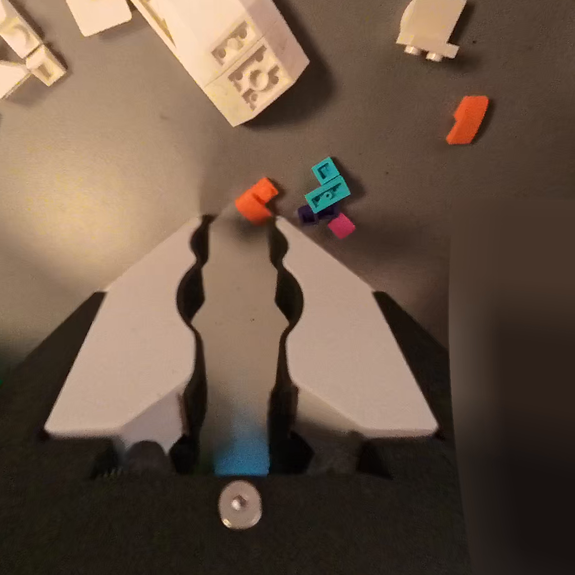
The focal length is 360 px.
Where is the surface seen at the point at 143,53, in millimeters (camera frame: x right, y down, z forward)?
(-47, -76, 107)

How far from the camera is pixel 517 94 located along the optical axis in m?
0.140

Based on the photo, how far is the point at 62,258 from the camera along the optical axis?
147 mm

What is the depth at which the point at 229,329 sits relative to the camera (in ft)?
0.631

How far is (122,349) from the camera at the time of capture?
0.076 meters

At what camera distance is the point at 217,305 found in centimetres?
18.1

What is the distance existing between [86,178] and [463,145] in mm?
149

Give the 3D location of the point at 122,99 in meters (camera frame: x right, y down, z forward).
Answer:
(-0.057, -0.065, 0.114)

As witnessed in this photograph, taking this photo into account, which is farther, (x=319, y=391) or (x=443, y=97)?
(x=443, y=97)

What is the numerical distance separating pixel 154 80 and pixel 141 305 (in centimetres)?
7.9

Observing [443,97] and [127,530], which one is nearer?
[127,530]

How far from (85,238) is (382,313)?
123mm

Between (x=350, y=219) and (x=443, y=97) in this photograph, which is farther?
(x=350, y=219)

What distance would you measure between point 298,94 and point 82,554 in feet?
0.433

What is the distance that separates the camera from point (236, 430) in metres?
0.253

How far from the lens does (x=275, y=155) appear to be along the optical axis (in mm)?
137

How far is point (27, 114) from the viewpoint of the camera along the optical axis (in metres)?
0.110

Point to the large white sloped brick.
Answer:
[214, 20]
